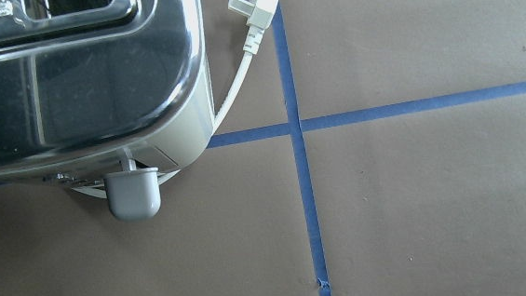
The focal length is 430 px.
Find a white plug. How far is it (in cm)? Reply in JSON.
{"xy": [256, 5], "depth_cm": 32.6}
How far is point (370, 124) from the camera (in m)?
0.362
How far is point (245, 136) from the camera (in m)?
0.359
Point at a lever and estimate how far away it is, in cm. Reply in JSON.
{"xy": [134, 191], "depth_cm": 22.2}
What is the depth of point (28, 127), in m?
0.174
